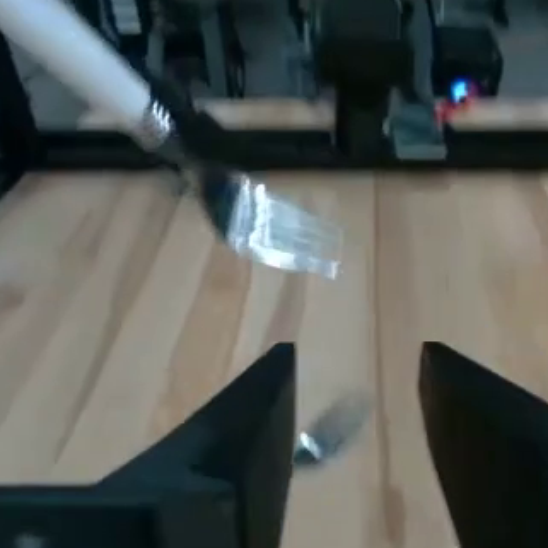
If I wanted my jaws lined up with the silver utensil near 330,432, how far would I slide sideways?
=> About 0.3 cm left.
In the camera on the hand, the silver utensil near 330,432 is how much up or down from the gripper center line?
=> Looks like 14.7 cm down.
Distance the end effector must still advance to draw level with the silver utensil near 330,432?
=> Around 18.0 cm forward.
